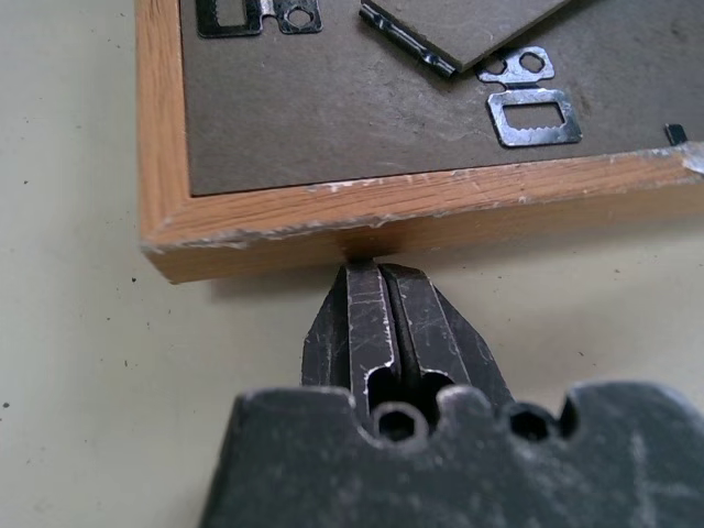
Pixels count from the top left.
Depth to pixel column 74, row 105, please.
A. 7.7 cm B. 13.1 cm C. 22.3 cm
B
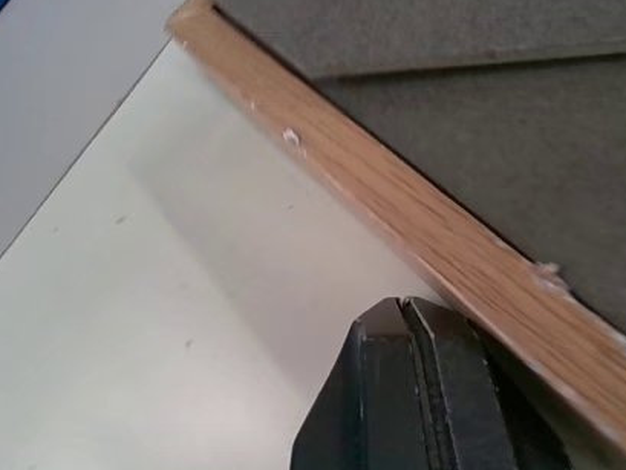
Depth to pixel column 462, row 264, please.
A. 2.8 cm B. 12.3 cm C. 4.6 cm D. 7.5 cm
D
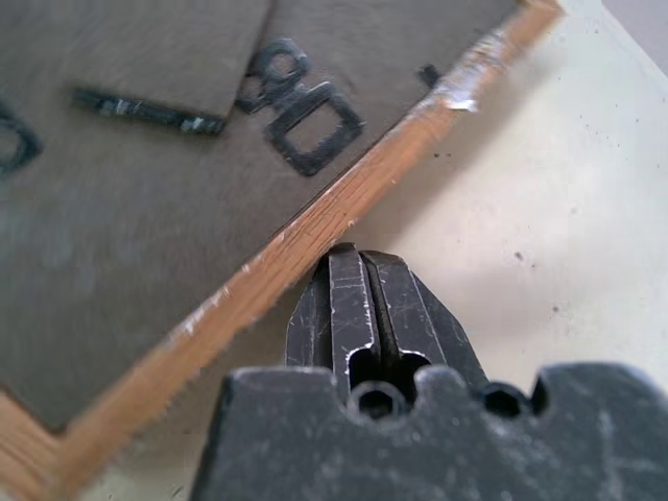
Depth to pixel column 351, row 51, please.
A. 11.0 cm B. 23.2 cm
A
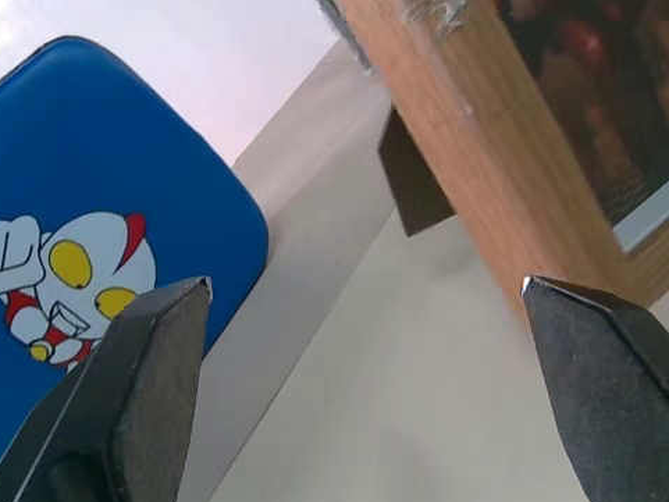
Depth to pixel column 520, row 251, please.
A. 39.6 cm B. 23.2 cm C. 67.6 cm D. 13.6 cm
D
